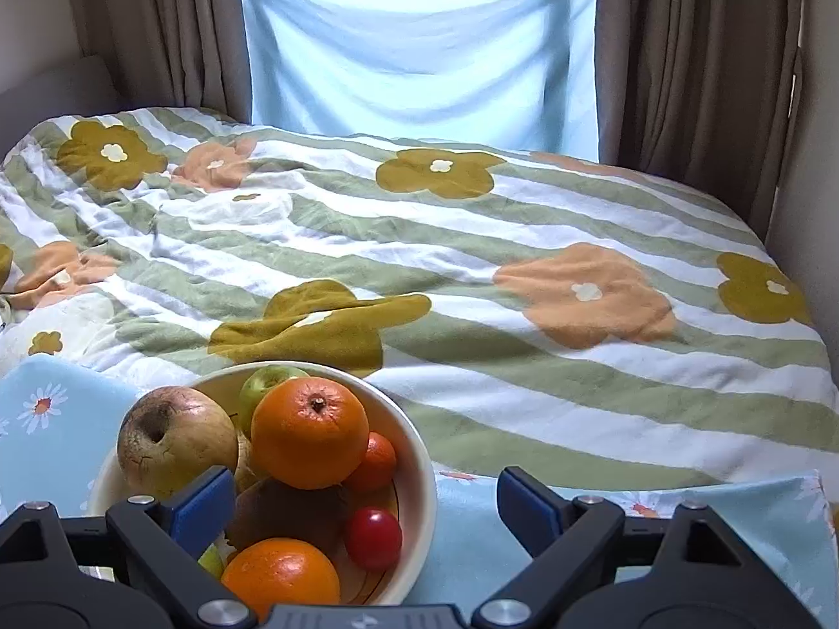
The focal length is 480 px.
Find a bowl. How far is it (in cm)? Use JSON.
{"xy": [412, 497], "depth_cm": 24.9}
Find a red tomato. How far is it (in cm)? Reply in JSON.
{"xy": [373, 534], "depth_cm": 22.8}
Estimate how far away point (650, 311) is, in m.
0.622
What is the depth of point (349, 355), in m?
0.610
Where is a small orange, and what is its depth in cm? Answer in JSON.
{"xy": [308, 432], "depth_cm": 21.9}
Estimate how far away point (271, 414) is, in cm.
22.8
